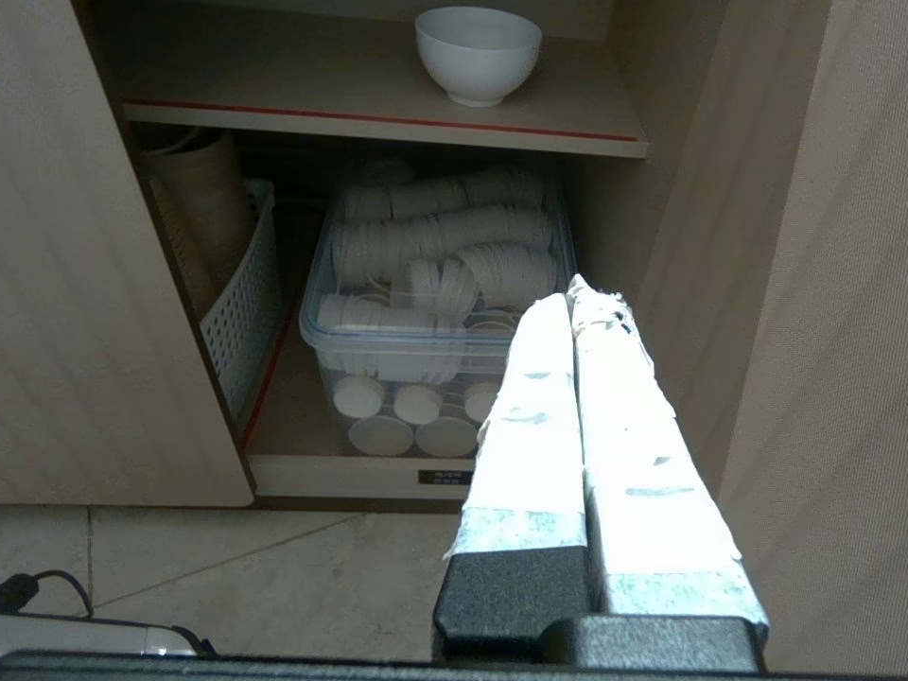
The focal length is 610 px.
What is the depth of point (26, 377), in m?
0.567
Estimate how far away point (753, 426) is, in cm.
37.2
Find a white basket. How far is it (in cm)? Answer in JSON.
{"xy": [243, 312], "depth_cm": 75.2}
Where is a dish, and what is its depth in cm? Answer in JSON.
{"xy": [477, 53], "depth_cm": 51.5}
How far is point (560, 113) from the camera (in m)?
0.577
